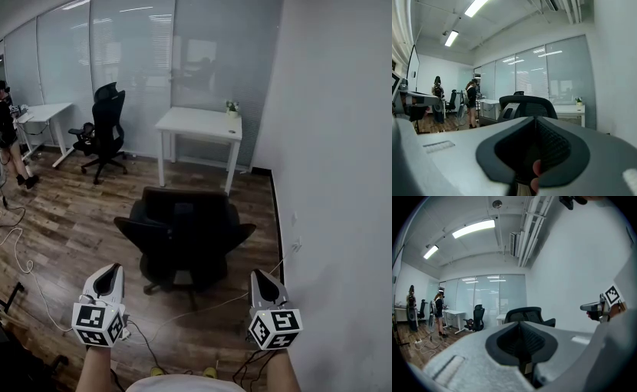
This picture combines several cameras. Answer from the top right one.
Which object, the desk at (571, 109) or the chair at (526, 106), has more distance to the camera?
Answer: desk
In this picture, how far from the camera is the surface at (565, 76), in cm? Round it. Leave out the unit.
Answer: 178
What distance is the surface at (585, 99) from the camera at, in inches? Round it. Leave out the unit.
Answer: 62
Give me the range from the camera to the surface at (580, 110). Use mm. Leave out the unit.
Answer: 1288
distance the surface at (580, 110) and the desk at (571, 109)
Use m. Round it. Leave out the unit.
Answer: 0.18
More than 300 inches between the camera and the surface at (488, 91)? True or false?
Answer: False.
